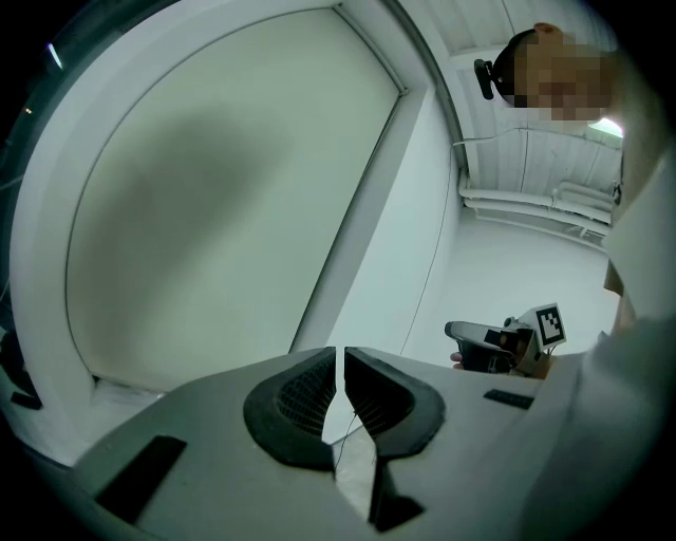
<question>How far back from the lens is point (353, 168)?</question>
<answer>63.0 centimetres</answer>
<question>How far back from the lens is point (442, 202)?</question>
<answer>101.7 centimetres</answer>
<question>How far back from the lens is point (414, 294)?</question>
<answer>97.7 centimetres</answer>
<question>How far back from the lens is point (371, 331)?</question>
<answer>69.8 centimetres</answer>
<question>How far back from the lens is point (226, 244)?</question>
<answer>38.4 centimetres</answer>
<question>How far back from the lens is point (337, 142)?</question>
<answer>55.1 centimetres</answer>
